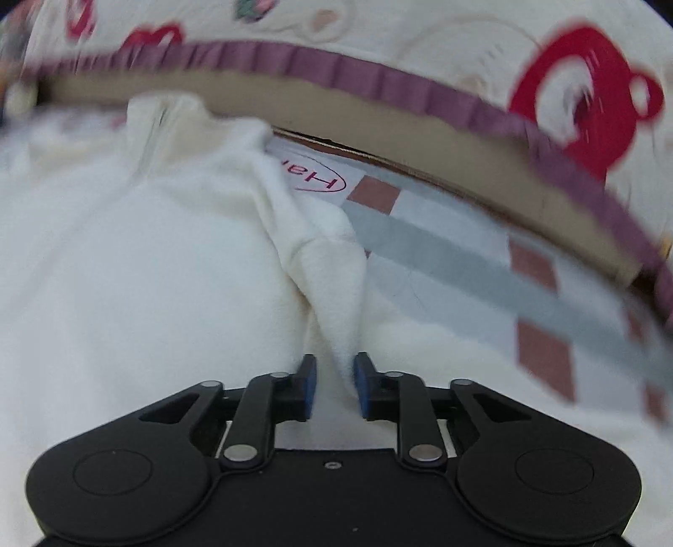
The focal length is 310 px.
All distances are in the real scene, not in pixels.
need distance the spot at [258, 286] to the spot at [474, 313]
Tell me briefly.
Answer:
About 167 mm, straight-line.
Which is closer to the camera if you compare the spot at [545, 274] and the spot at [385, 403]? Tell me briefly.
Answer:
The nearer one is the spot at [385, 403].
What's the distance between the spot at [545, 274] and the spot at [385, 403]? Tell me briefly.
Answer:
About 303 mm.
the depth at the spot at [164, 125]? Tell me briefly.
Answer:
The camera is 243 mm from the spot at [164, 125].
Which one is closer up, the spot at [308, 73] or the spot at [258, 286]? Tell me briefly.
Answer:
The spot at [258, 286] is nearer.
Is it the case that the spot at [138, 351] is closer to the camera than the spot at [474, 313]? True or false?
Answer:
True.
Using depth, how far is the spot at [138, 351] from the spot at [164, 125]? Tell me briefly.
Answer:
Roughly 226 mm.
